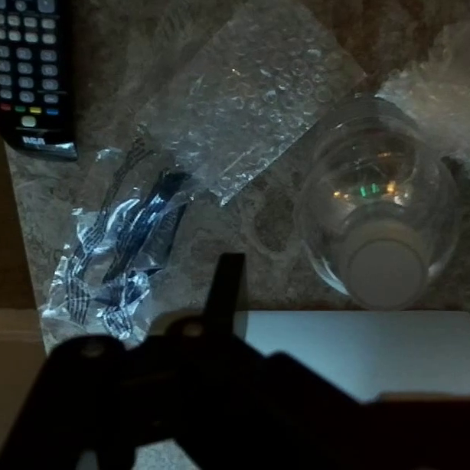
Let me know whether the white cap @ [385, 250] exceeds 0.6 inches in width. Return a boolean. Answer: True
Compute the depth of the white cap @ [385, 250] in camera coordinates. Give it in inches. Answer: That's 6.8 inches.
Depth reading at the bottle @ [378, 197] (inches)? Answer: About 8.0 inches.
